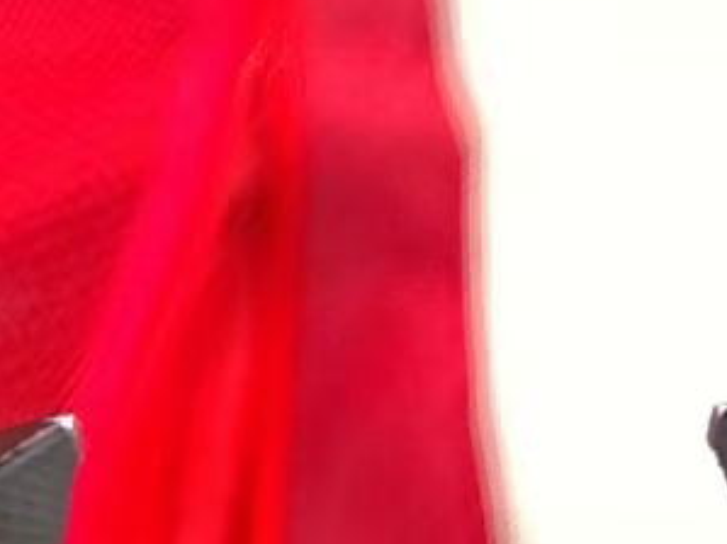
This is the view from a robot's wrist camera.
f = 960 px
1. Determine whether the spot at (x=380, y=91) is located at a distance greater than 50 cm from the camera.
No
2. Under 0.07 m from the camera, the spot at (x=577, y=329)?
No
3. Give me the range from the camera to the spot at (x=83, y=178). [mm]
Maybe 167 mm.
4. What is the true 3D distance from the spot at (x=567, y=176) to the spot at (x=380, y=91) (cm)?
Roughly 4.0 cm.
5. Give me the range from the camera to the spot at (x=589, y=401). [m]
I'd estimate 0.158 m.
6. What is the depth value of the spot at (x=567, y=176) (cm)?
Approximately 18.8 cm.
